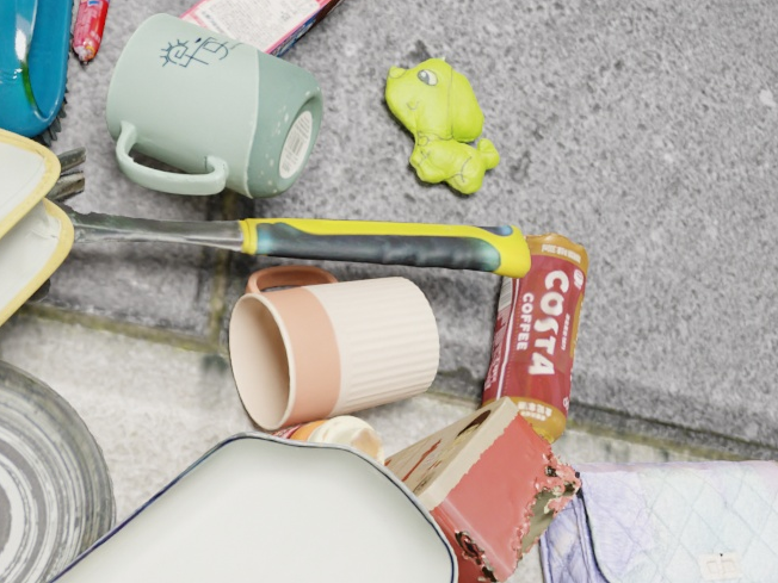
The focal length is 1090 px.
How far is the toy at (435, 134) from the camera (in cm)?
79.8
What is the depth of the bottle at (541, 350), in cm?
74.6
